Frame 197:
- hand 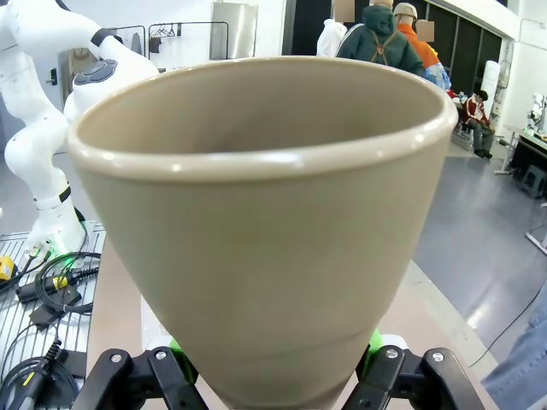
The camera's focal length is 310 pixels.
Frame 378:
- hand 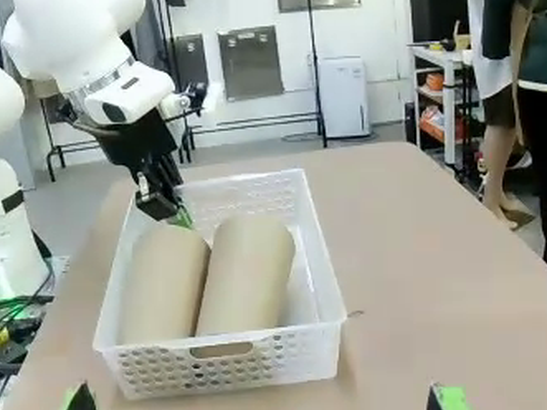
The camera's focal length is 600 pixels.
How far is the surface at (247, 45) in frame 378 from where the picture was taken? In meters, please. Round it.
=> Relative to the camera, the surface at (247, 45) in frame 378 sits at a depth of 4.0 m.
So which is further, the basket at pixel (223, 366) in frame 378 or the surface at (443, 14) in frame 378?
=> Depth comparison of the basket at pixel (223, 366) in frame 378 and the surface at (443, 14) in frame 378: the farther is the surface at (443, 14) in frame 378.
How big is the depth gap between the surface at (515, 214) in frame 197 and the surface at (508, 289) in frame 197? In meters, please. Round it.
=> The additional distance from the camera to the surface at (515, 214) in frame 197, beyond the surface at (508, 289) in frame 197, is 0.9 m.
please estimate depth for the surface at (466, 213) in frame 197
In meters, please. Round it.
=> The distance from the camera to the surface at (466, 213) in frame 197 is 2.6 m.
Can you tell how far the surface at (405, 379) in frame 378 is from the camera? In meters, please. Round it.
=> The camera's distance to the surface at (405, 379) in frame 378 comes out to 0.5 m.
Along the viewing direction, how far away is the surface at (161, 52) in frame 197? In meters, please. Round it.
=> The surface at (161, 52) in frame 197 lies at roughly 3.2 m from the camera.
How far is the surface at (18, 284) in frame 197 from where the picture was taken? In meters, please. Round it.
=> The camera's distance to the surface at (18, 284) in frame 197 comes out to 0.6 m.
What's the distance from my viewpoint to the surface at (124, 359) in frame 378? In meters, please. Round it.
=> From where the picture was taken, the surface at (124, 359) in frame 378 is about 0.5 m away.
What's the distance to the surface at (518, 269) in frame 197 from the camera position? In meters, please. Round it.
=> The camera sees the surface at (518, 269) in frame 197 at a depth of 1.9 m.
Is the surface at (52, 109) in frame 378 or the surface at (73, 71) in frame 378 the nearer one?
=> Between the surface at (73, 71) in frame 378 and the surface at (52, 109) in frame 378, the nearer to the camera turns out to be the surface at (73, 71) in frame 378.
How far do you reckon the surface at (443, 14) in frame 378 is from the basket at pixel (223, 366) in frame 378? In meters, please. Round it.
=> The surface at (443, 14) in frame 378 and the basket at pixel (223, 366) in frame 378 are 4.1 m apart.
